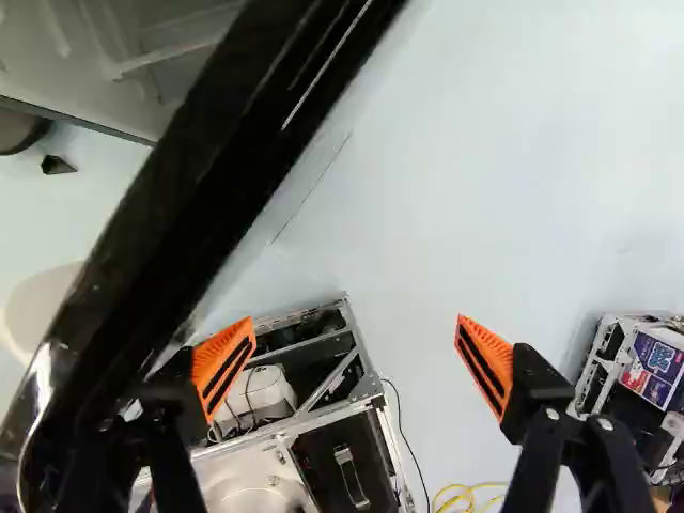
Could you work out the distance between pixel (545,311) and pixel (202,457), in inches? 51.6
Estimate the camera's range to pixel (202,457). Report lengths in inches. 15.9
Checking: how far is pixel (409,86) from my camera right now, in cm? 81.2
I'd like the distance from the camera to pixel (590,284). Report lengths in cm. 112.4
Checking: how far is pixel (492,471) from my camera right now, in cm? 131.8
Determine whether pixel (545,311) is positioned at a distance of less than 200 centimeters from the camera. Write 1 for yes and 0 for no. 1
